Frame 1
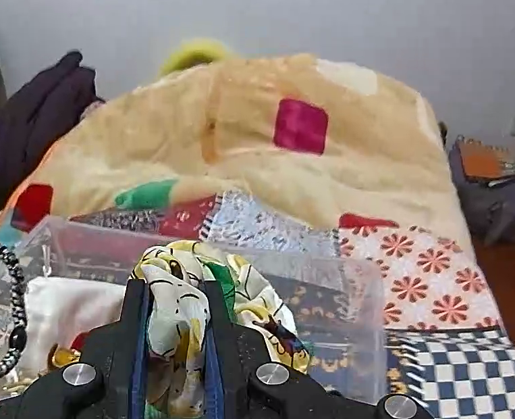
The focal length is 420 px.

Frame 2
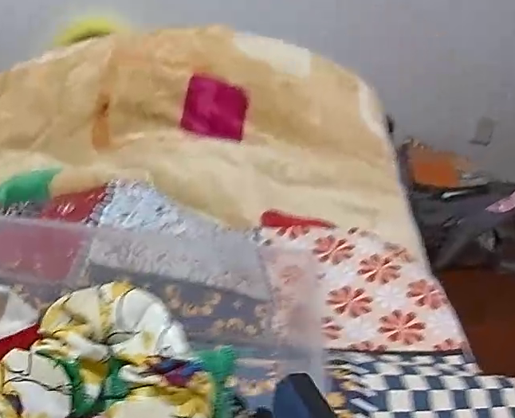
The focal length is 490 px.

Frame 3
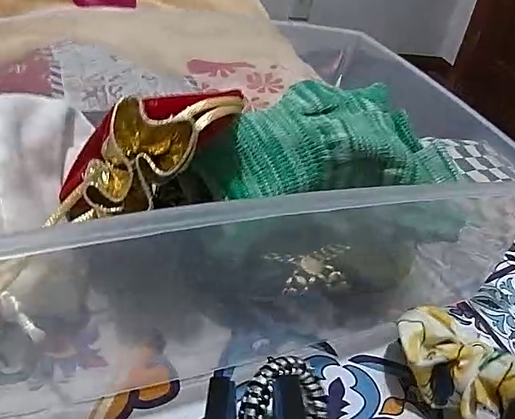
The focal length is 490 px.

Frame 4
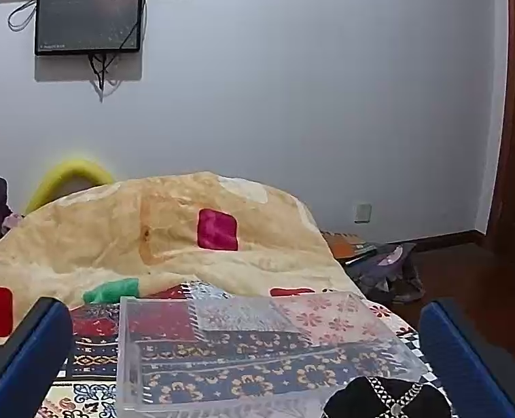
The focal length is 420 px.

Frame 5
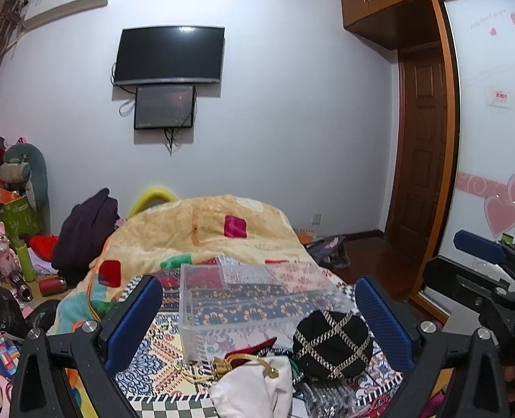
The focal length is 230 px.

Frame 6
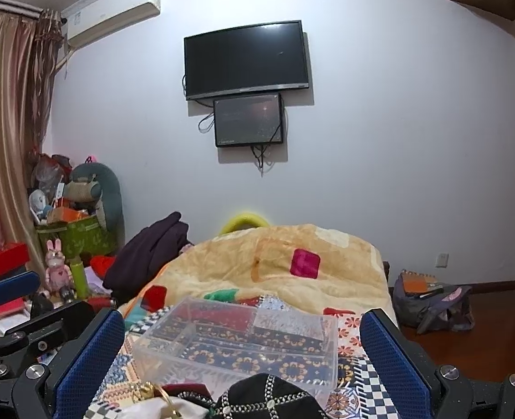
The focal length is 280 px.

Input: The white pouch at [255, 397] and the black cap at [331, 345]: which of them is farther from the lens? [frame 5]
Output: The black cap
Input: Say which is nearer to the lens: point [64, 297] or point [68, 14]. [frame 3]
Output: Point [64, 297]
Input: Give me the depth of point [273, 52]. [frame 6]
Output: 143.5 centimeters
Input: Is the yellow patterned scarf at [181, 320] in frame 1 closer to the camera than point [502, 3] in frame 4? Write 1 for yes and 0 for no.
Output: 1
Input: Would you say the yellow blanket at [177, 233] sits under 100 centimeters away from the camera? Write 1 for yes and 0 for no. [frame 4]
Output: 1
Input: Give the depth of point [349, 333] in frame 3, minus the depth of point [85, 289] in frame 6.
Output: -83.7 centimeters
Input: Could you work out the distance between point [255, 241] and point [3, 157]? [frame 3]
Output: 8.7 centimeters
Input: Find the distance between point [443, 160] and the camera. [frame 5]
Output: 144.0 centimeters
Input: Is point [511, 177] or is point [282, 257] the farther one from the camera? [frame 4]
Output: Point [511, 177]
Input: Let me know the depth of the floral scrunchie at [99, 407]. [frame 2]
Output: 16.0 centimeters
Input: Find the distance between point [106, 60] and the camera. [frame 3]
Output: 22.8 centimeters
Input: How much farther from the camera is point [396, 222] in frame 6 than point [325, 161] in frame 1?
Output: 93.7 centimeters
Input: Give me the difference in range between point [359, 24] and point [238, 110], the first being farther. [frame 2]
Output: 76.3 centimeters
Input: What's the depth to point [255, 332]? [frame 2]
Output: 28.1 centimeters
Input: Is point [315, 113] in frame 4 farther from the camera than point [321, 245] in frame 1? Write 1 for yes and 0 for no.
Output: 1
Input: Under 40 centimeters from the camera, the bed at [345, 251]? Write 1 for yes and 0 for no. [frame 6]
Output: 0
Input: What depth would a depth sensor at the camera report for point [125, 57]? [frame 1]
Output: 147.3 centimeters
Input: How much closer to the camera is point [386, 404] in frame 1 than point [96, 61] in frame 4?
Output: 134.1 centimeters
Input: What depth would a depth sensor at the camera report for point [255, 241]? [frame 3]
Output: 12.0 centimeters
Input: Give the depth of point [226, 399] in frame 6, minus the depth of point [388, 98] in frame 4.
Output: -161.9 centimeters
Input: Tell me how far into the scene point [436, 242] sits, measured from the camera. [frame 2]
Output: 132.7 centimeters
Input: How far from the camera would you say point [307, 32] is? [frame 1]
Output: 136.7 centimeters
